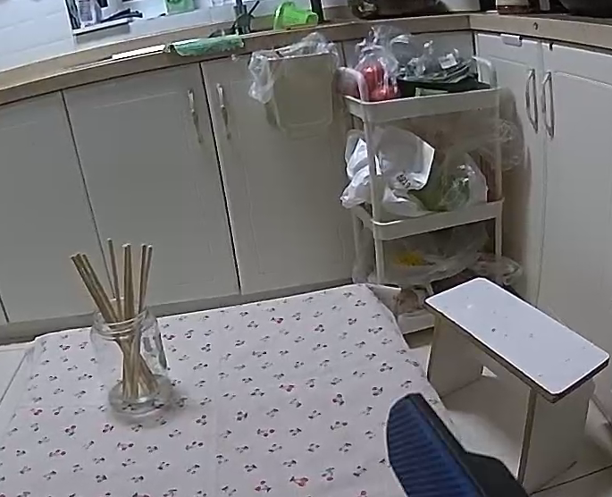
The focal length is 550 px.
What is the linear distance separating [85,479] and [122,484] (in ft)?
0.147

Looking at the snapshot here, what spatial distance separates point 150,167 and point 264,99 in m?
0.368

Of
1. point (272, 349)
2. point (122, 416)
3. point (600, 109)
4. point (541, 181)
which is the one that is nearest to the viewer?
point (122, 416)

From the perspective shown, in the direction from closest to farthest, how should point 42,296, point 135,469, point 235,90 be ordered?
point 135,469 → point 235,90 → point 42,296

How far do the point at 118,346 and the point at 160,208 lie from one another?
90.5 centimetres

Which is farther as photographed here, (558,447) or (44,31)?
(44,31)

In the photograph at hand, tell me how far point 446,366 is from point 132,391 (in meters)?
0.766

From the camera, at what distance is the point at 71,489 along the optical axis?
0.498 meters

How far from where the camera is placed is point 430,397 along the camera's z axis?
1.989ft

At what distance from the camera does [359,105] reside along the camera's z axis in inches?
47.46

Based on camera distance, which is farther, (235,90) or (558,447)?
(235,90)

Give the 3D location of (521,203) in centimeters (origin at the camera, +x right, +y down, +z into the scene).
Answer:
(56.4, -11.3, 134.6)

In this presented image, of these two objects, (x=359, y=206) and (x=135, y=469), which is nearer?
(x=135, y=469)

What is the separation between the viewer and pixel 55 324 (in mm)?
1587

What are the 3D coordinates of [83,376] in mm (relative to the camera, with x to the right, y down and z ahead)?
(-297, 177, 689)

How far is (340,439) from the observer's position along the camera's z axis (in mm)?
561

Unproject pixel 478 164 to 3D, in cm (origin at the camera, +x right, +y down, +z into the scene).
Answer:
(44.3, -20.7, 133.3)

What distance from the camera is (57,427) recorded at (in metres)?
0.592

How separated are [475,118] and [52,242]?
47.47 inches

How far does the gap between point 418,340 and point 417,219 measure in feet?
1.090

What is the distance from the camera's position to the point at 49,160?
137.0 centimetres

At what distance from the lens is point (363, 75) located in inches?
47.10

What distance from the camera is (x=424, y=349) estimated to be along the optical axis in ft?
4.541
